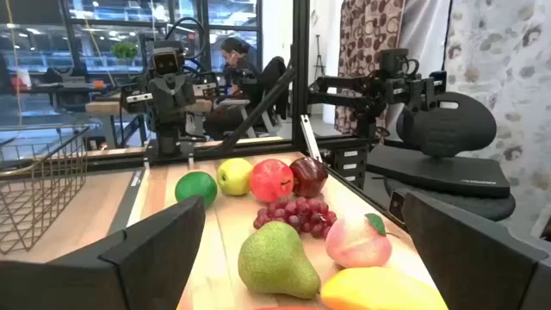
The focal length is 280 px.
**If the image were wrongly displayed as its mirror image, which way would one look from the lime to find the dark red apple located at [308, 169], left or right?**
Left

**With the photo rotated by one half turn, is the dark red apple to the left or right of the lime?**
Left

